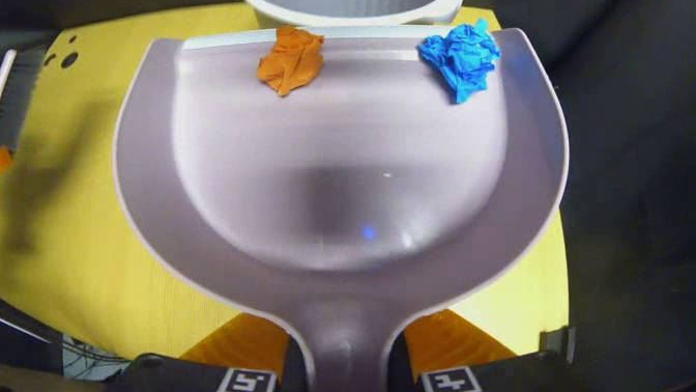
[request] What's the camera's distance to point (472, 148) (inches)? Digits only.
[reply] 6.2
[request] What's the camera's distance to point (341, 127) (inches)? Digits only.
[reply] 6.4
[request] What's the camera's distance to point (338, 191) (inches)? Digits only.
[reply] 6.3
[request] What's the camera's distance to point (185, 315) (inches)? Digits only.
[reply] 11.5
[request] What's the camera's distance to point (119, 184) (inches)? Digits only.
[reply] 4.4
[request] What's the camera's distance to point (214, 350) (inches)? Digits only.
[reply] 3.6
